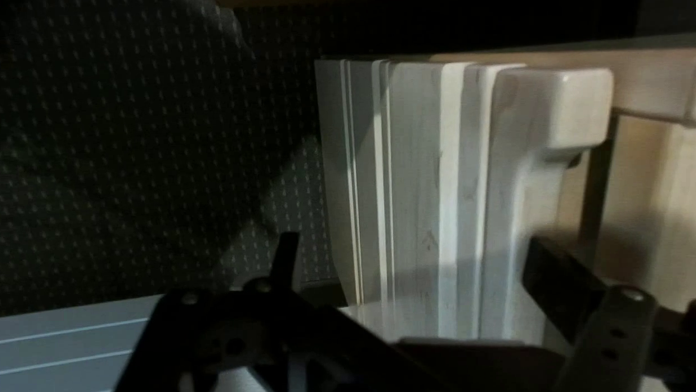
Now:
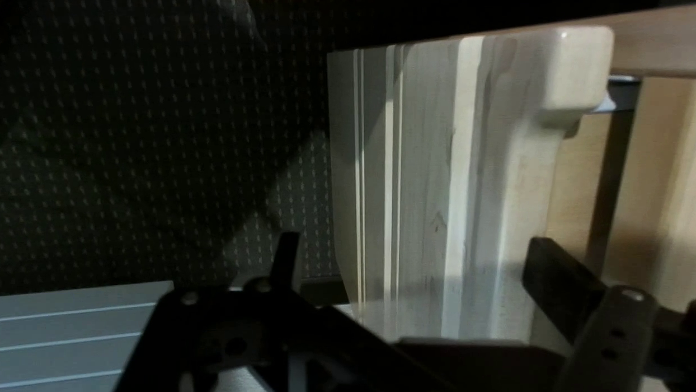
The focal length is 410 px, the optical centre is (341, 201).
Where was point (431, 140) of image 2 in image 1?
[419, 159]
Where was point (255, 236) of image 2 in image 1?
[252, 243]
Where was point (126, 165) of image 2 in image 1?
[119, 179]
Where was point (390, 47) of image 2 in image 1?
[376, 63]
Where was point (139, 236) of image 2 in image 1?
[136, 248]
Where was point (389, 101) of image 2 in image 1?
[377, 115]
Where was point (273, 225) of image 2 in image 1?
[270, 231]
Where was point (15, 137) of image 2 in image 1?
[5, 156]
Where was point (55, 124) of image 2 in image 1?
[45, 142]
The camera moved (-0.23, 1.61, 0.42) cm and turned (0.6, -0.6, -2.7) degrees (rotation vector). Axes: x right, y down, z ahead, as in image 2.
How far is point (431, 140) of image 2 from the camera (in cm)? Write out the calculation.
In image 1: (419, 159)
Lens distortion: small
Corrected for the turn = (419, 159) rotated by (-0.6, 0.6, 2.7) degrees = (425, 167)
Shift in y = 167 - 140 = 27 px
Pixels from centre = 167 - 201 = -34 px
Depth = (focal length * move down - pixels from centre * move ahead) / shift = (410 * 1.61 - (-34) * 0.42) / 27 = (660.1 - (-14.28)) / 27 = 674.38 / 27 = 25.0 cm
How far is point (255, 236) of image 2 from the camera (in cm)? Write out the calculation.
In image 1: (252, 243)
Lens distortion: small
Corrected for the turn = (252, 243) rotated by (-0.6, 0.6, 2.7) degrees = (254, 243)
Shift in y = 243 - 236 = 7 px, too small to triangulate
Estimated depth: about 90.9 cm
